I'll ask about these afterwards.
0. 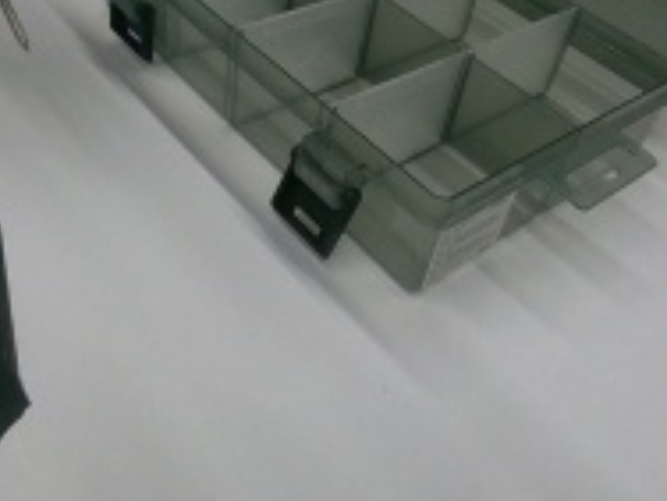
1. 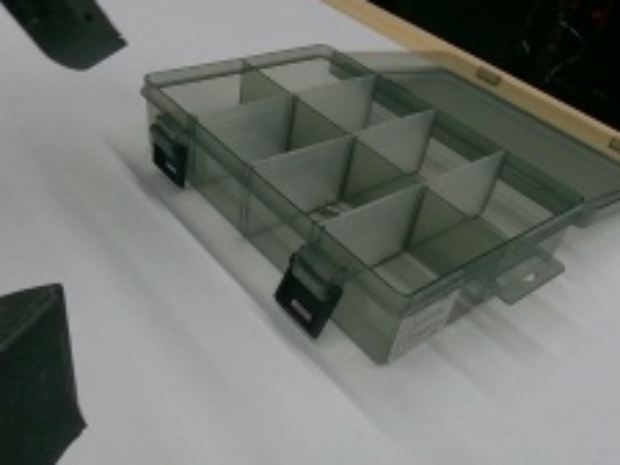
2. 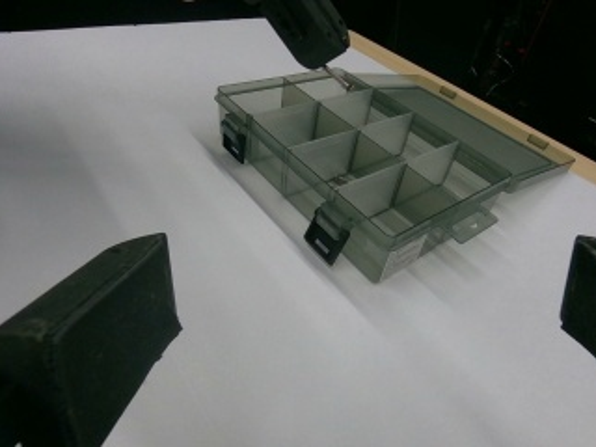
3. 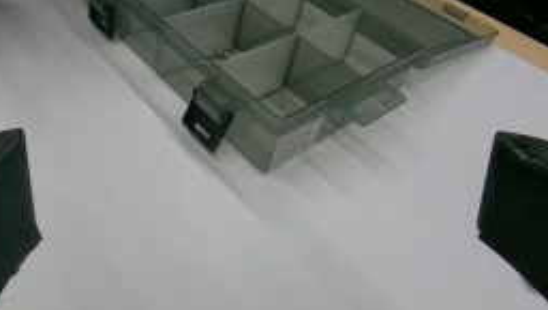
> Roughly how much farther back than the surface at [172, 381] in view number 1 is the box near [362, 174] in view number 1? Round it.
0.08 m
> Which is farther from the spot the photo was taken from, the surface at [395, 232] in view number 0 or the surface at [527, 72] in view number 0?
the surface at [527, 72] in view number 0
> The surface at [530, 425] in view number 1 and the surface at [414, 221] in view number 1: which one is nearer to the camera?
the surface at [530, 425] in view number 1
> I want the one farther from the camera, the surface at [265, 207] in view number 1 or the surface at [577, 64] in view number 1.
the surface at [577, 64] in view number 1
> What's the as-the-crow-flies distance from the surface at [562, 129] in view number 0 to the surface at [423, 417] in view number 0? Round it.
0.10 m
